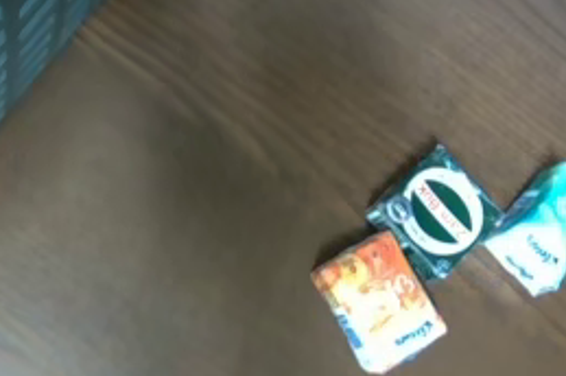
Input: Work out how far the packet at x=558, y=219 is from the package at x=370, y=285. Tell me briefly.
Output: The distance from the packet at x=558, y=219 to the package at x=370, y=285 is 14 cm.
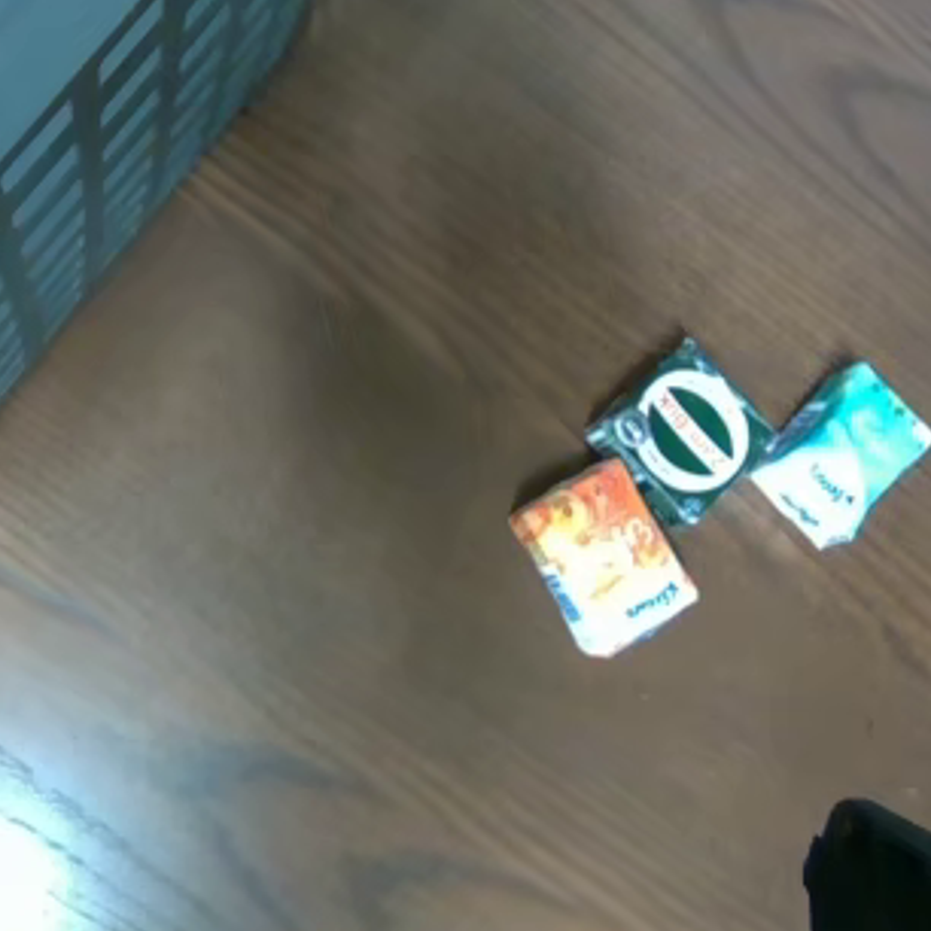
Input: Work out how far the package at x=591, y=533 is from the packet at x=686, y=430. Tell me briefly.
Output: The distance from the package at x=591, y=533 to the packet at x=686, y=430 is 7 cm.
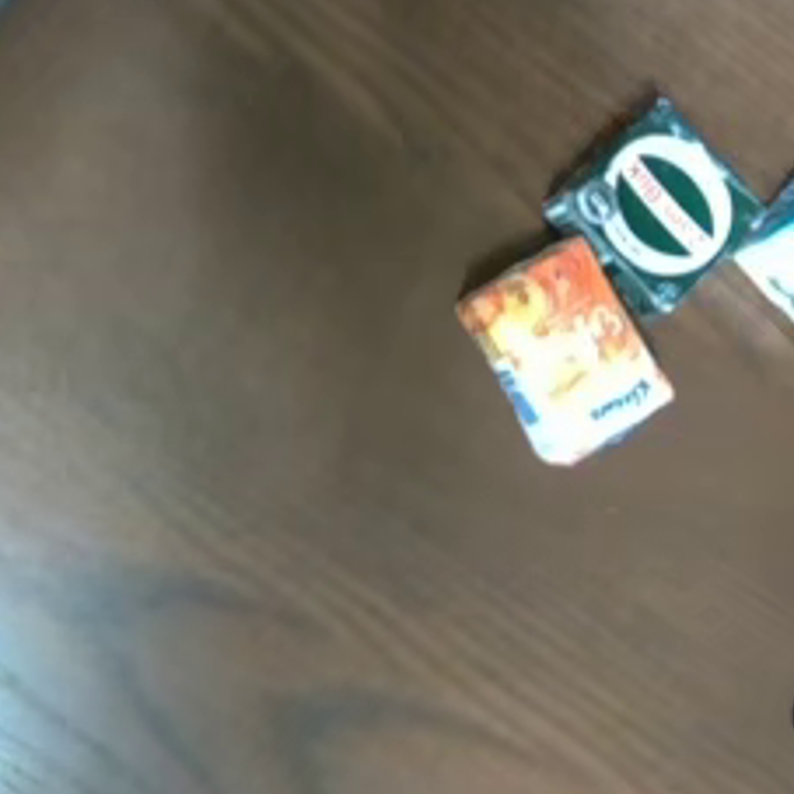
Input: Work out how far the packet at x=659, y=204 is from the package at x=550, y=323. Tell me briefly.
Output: The distance from the packet at x=659, y=204 to the package at x=550, y=323 is 7 cm.
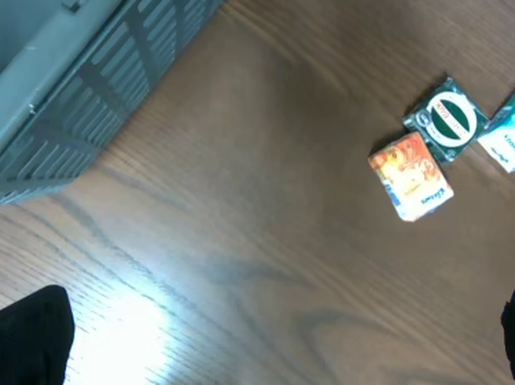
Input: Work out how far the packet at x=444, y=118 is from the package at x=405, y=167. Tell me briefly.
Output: The distance from the packet at x=444, y=118 to the package at x=405, y=167 is 7 cm.
